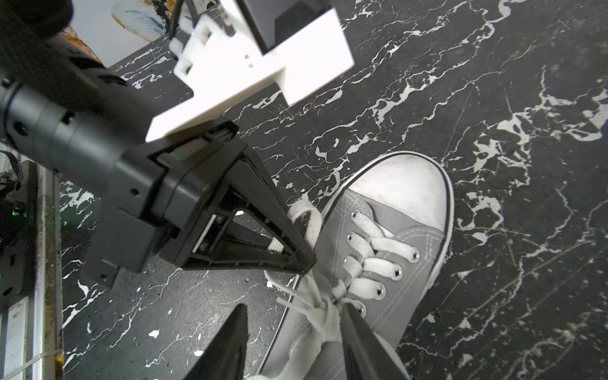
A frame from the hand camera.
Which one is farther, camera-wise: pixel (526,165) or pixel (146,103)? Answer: Pixel (526,165)
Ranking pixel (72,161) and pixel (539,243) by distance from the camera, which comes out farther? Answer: Pixel (539,243)
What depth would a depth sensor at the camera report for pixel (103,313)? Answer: Around 20.4 cm
